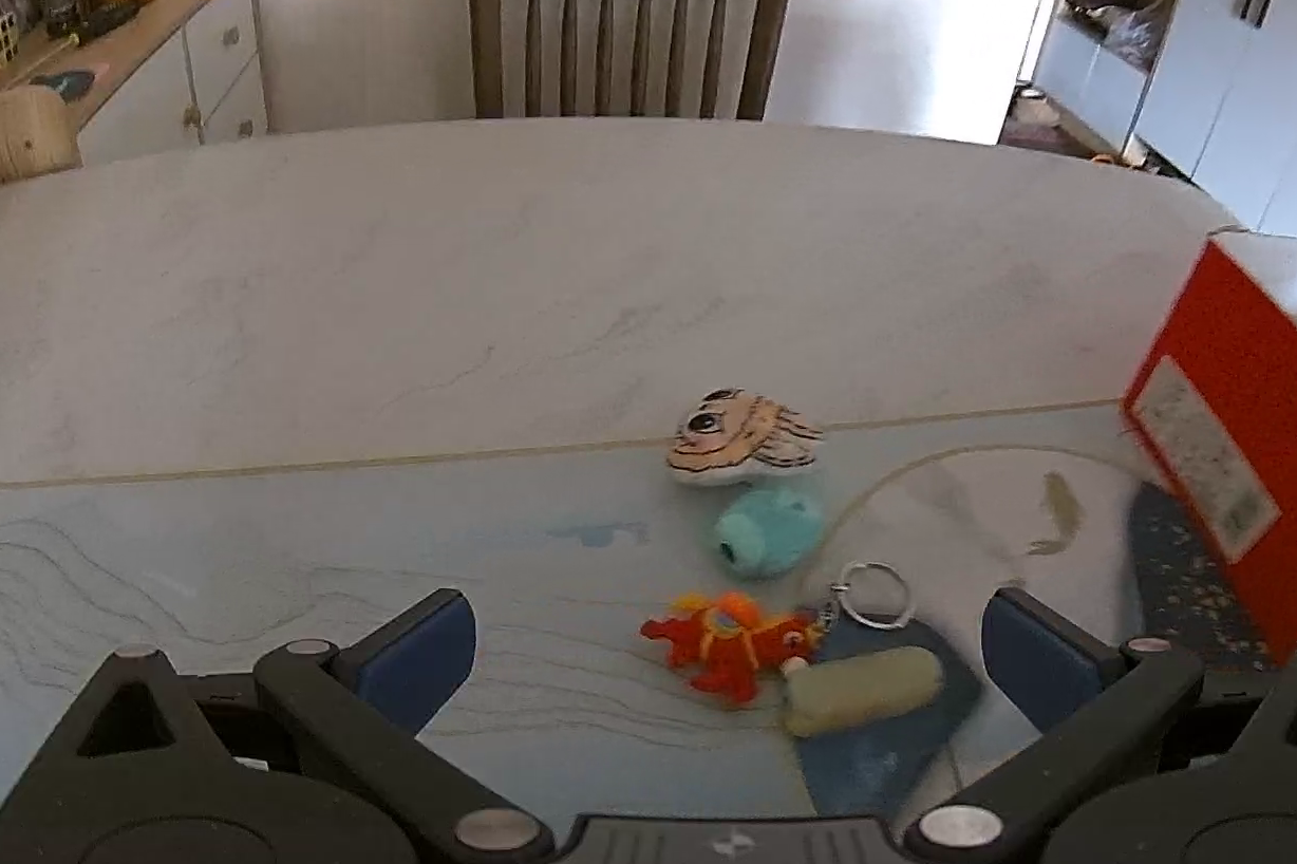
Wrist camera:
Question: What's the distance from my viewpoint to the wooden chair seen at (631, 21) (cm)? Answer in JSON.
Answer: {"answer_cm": 103.7}

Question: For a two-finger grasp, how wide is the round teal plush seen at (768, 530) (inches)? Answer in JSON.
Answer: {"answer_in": 1.5}

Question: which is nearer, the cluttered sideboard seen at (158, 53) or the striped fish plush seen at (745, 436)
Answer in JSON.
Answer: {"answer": "striped fish plush"}

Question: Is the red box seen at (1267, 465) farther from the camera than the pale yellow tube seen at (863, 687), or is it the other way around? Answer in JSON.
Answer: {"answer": "red box"}

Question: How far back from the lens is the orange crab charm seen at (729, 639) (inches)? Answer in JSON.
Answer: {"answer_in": 9.5}

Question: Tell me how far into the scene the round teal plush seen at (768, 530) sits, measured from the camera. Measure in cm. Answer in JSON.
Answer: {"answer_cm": 26.9}

